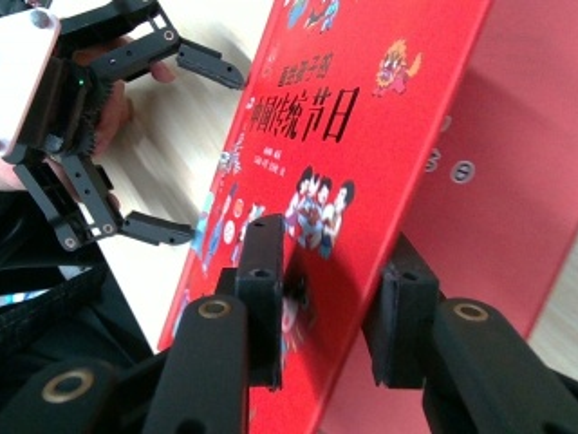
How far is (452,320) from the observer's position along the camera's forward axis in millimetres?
64

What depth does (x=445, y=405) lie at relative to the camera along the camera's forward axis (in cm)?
6.5

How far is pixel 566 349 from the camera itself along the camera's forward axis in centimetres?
15.1

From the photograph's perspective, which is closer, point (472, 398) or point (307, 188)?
point (472, 398)

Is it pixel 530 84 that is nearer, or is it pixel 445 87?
pixel 445 87

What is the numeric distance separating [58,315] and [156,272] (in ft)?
0.622

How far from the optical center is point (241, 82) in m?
0.223

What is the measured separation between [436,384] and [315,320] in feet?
0.092

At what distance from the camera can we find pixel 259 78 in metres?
0.217

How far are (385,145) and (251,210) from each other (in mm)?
98

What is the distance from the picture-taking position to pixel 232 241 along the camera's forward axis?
7.13 inches

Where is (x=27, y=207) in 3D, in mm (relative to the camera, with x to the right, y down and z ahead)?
(-245, -9, 362)

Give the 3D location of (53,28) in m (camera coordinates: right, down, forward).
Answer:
(-0.095, -0.077, 0.156)

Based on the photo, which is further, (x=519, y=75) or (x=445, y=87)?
(x=519, y=75)

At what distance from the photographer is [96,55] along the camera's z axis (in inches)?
8.77

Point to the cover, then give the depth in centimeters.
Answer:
(351,116), 9.4 centimeters

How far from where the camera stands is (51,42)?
0.514 feet

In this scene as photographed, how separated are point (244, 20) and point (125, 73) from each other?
0.080m
